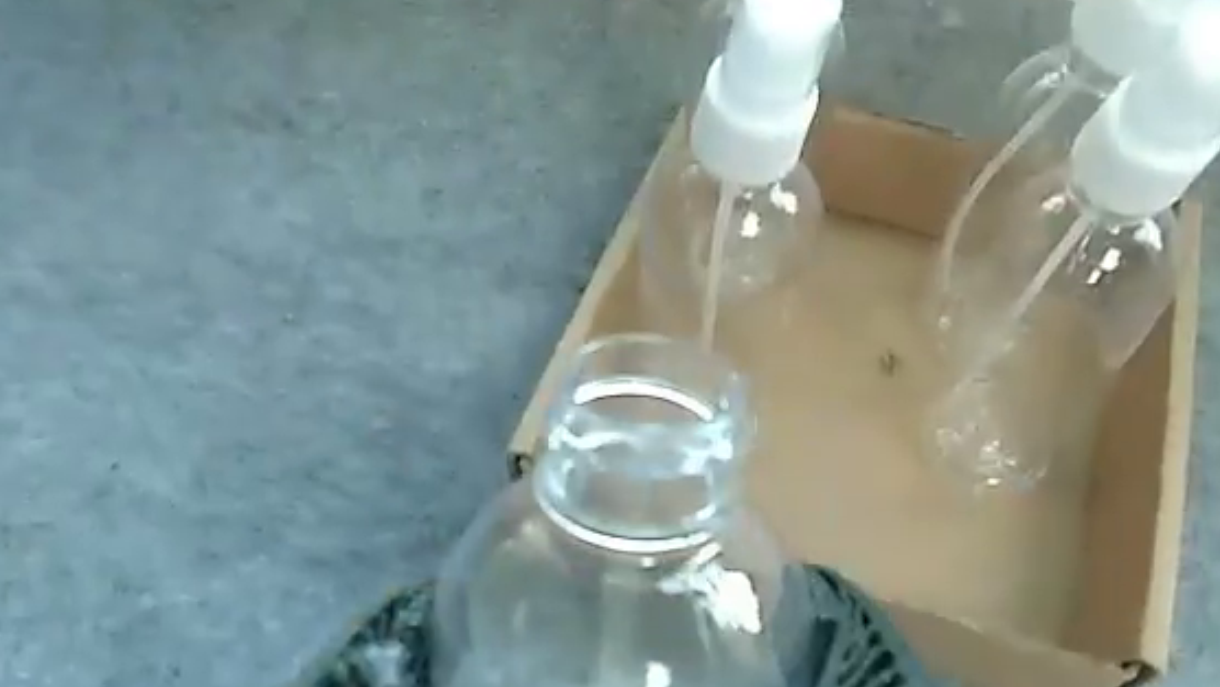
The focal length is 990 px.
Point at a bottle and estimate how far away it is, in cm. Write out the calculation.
Pixel: (1063, 264)
Edge pixels: (1023, 182), (1175, 278)
Size in pixels = sqrt((1175 - 1023)^2 + (278 - 182)^2) = 180 px
Physical size: about 3.9 cm
Depth = focal length * physical size / size in pixels = 990 * 3.9 / 180 = 21.4 cm
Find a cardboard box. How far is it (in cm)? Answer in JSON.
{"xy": [1034, 598], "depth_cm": 26.3}
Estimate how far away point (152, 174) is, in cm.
34.3
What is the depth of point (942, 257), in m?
0.316
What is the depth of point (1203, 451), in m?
0.290
